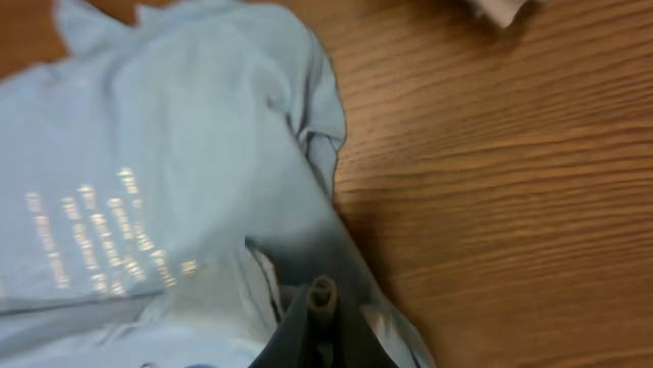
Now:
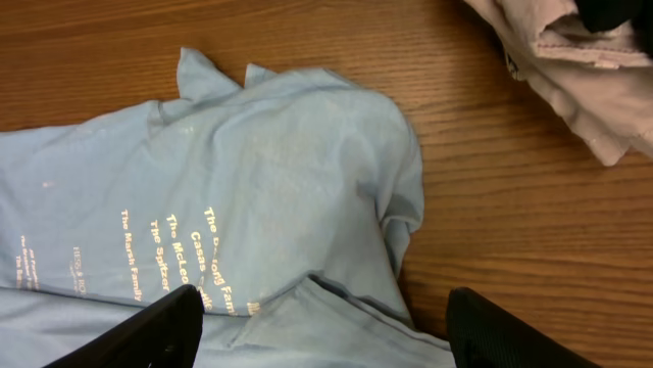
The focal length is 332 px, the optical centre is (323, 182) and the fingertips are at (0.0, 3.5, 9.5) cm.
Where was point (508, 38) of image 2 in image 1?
out of view
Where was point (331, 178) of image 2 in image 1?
[242, 103]
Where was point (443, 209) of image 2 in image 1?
[365, 119]
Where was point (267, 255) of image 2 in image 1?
[193, 203]
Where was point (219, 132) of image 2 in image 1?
[116, 79]
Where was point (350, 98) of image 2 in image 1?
[244, 14]
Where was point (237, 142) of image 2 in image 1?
[136, 85]
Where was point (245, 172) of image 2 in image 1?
[152, 117]
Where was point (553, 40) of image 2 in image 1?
out of view
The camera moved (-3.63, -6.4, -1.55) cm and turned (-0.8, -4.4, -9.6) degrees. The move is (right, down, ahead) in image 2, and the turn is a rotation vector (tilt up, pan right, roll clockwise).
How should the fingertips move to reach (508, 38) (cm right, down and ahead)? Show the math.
Match in image 1: out of view, so can't triangulate
Depth ≈ 18.3 cm
Right of the camera = (x − centre x) × depth / focal length = (508 − 323) × 18.3 / 332 = 10.2 cm
Down from the camera = (y − centre y) × depth / focal length = (38 − 182) × 18.3 / 332 = -7.9 cm
From the fingertips = (right, down, depth) − fingertips = (10.2, -7.9, 18.3) − (0.0, 3.5, 9.5) = (10.2, -11.4, 8.8) cm
Would the fingertips close on that exact spot? no
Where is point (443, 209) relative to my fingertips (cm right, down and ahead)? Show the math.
Match in image 1: (365, 119)
Lens distortion: small
With the camera's turn undone = (365, 119) rotated by (0.8, 4.4, 9.6) degrees = (402, 123)
Shift in y = 123 − 209 = -86 px
Pixels from centre = 123 − 182 = -59 px
Depth = (focal length × move down − pixels from centre × move ahead) / shift = (332 × (-6.4) − (-59) × (-1.55)) / (-86) = (-2124.8 − 91.45) / (-86) = -2216.25 / (-86) = 25.8 cm
Right of the camera = (x − centre x) × depth / focal length = (443 − 323) × 25.8 / 332 = 9.3 cm
Down from the camera = (y − centre y) × depth / focal length = (209 − 182) × 25.8 / 332 = 2.1 cm
From the fingertips = (right, down, depth) − fingertips = (9.3, 2.1, 25.8) − (0.0, 3.5, 9.5) = (9.3, -1.4, 16.3) cm
Would the fingertips close on that exact spot? no
